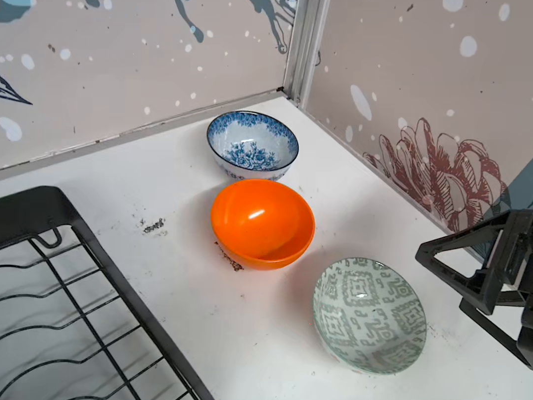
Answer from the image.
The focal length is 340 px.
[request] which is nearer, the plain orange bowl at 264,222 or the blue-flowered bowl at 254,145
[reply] The plain orange bowl
